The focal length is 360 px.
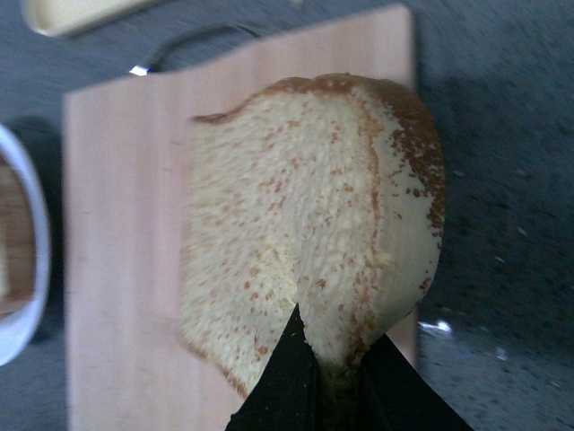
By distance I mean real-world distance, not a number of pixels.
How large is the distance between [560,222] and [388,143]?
0.353ft

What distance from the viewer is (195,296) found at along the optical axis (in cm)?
14.8

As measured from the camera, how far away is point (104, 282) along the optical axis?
24.5 centimetres

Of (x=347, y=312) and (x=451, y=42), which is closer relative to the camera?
(x=347, y=312)

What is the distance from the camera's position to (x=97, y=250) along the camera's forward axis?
0.25 meters

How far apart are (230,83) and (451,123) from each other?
0.11m

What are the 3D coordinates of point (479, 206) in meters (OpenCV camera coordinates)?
(0.080, -0.005, 0.147)

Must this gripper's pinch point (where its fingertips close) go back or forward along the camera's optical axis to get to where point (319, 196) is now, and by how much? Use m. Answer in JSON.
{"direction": "back", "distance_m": 0.020}

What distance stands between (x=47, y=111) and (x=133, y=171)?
0.433 ft

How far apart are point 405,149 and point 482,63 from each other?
4.11 inches

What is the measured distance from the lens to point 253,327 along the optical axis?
119 mm

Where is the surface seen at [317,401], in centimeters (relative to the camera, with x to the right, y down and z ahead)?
(0.6, 3.5, 6.9)

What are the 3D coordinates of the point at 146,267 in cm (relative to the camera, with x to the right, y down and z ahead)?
(-8.9, 3.0, 22.6)

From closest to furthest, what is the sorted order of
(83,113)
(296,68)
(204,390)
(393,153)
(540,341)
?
(393,153), (540,341), (296,68), (204,390), (83,113)

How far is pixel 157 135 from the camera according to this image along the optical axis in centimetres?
21.8

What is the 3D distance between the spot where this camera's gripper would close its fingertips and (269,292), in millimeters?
20

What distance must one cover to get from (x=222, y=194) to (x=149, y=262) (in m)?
0.11

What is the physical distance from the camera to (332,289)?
7.2 cm

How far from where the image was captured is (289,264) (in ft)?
0.35

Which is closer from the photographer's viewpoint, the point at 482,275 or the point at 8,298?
the point at 482,275

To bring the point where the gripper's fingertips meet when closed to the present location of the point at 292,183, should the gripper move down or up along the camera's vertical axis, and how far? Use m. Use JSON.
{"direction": "up", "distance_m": 0.033}

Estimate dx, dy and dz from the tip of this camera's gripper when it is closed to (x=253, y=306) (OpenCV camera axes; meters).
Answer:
(-0.019, 0.007, 0.020)

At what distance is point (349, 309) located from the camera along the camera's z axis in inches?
2.76

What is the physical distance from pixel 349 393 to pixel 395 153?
49 millimetres

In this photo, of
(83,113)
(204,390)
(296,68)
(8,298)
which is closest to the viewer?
(296,68)

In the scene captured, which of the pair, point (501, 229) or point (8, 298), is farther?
point (8, 298)

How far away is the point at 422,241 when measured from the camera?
0.226ft
